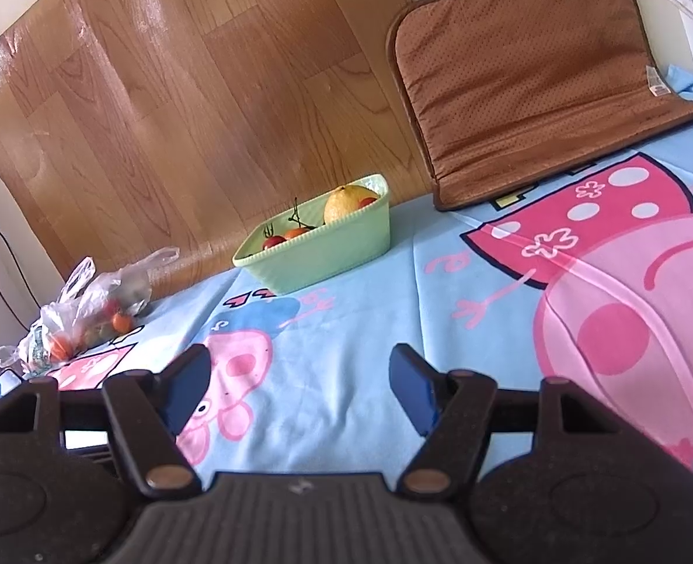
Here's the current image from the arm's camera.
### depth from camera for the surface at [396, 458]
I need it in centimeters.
20.2 cm

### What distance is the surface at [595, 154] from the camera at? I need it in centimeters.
37.4 cm

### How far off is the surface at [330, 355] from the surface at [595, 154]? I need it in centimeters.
32.5 cm

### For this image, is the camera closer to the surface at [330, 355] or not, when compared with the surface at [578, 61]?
yes

